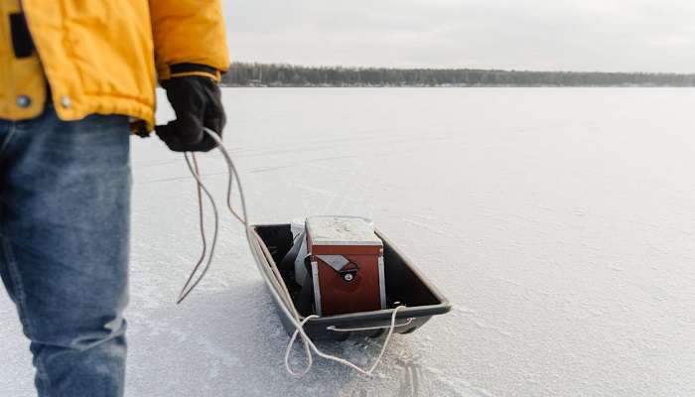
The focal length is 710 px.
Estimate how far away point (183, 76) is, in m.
1.47
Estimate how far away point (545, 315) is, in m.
2.37
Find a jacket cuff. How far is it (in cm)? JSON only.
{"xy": [194, 70], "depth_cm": 147.3}
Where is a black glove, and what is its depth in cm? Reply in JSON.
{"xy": [193, 113], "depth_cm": 148.0}
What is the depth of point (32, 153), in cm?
125.3
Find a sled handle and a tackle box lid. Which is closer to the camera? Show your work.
Sled handle: pixel (370, 328), depth ≈ 191.2 cm
Tackle box lid: pixel (342, 231), depth ≈ 215.8 cm
Comparison: 191.2 < 215.8
Answer: sled handle
